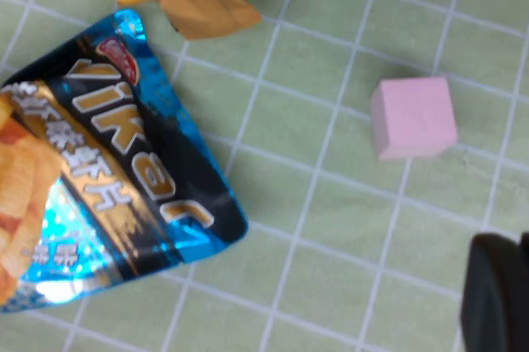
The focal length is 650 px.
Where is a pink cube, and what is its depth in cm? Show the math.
Pixel: (412, 117)
Edge pixels: (371, 120), (454, 115)
Apparent size = √((454 - 371)² + (120 - 115)²) = 83 px
Physical size ≈ 4.7 cm
Depth = focal length × physical size / apparent size = 650 × 4.7 / 83 = 36.8 cm
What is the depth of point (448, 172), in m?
0.381
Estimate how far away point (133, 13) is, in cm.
38.7
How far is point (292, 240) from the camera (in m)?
0.367
